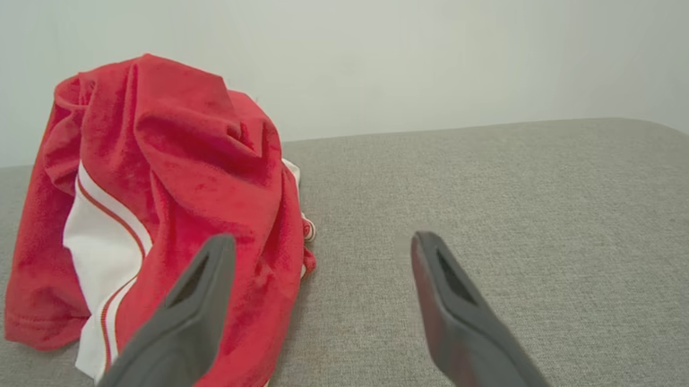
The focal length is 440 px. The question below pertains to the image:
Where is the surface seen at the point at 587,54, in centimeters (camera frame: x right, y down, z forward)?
(35.4, -20.2, 65.5)

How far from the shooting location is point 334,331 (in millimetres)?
240

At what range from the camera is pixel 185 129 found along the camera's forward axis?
0.220 meters

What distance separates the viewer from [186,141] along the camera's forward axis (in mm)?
223

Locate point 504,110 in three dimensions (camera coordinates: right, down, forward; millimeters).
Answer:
(248, -127, 690)

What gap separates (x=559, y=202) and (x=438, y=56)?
0.384 meters

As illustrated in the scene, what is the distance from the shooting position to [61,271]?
0.801 feet

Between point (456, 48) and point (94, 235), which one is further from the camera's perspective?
point (456, 48)

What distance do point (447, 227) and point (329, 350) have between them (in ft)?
0.434

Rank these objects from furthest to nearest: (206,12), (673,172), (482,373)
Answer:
(206,12)
(673,172)
(482,373)

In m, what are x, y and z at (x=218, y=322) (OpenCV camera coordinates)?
(-0.027, 0.027, 0.091)

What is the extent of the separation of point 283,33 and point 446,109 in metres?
0.267

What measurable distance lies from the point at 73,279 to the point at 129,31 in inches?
20.17

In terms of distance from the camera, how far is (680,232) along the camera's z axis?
0.974ft

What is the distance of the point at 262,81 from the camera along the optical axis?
674mm

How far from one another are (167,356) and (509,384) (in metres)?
0.057

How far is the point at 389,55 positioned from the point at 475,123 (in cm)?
17.0

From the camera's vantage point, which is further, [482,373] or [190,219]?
[190,219]

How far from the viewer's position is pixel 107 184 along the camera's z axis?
8.74 inches

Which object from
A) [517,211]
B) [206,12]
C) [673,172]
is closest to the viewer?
[517,211]

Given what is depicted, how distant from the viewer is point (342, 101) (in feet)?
2.252

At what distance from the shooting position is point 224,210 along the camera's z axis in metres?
0.219

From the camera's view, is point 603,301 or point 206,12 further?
point 206,12
